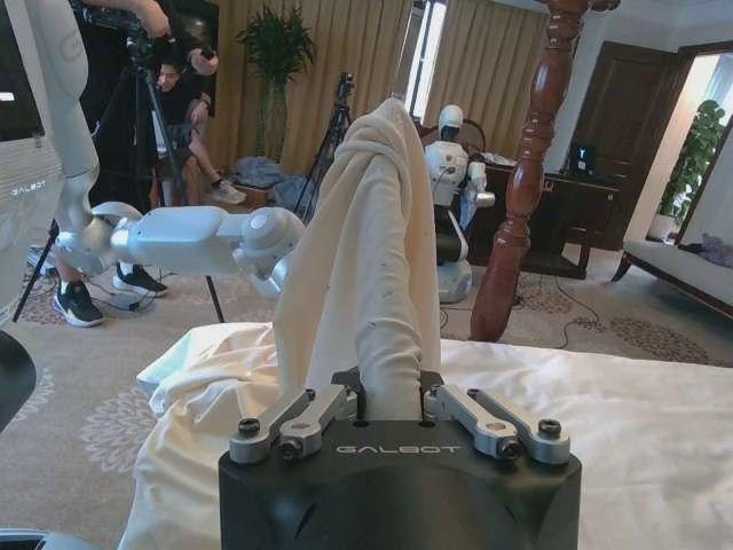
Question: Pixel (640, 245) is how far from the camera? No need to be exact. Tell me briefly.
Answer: The camera sees pixel (640, 245) at a depth of 12 ft.

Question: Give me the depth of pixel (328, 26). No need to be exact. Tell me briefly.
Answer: From where the picture was taken, pixel (328, 26) is about 15 ft away.

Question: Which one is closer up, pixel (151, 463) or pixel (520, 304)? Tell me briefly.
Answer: For pixel (151, 463) versus pixel (520, 304), closer to the camera is pixel (151, 463).

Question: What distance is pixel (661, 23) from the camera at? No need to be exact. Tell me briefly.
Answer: Seen from the camera, pixel (661, 23) lies at a depth of 15 ft.

